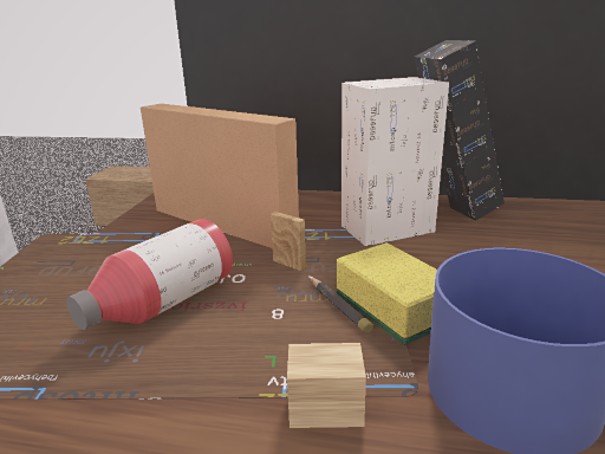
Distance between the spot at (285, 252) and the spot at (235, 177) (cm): 11.4 cm
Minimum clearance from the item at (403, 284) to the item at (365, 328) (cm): 0.5 cm
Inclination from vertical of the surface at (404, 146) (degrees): 0 deg
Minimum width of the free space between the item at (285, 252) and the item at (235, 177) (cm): 1.8 cm
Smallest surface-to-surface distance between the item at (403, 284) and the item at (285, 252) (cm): 5.7 cm
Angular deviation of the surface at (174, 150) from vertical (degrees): 0 deg
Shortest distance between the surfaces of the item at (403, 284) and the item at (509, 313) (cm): 1.8 cm
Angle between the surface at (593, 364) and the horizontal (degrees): 89 deg
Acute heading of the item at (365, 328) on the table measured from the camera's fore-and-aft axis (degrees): 28 deg
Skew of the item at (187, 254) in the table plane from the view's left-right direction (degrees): 52 deg
